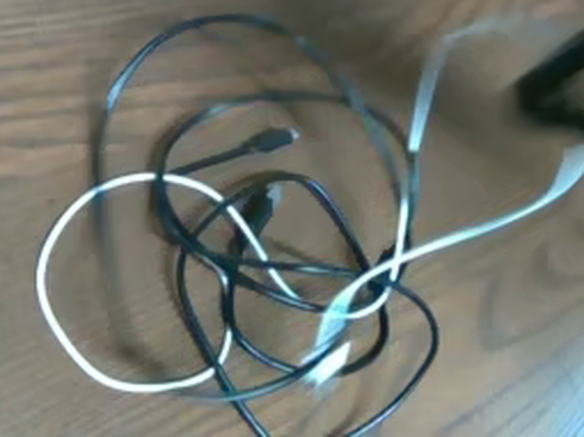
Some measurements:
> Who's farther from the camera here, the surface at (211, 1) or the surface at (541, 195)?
surface at (541, 195)
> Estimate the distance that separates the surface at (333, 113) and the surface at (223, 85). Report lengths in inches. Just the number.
3.3
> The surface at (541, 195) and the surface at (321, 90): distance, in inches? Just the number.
8.7
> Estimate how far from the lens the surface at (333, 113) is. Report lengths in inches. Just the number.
20.6
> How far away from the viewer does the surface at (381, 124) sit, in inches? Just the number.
21.5
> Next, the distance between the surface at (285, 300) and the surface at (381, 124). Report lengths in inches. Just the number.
6.8
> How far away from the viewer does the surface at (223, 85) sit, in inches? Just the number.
19.0
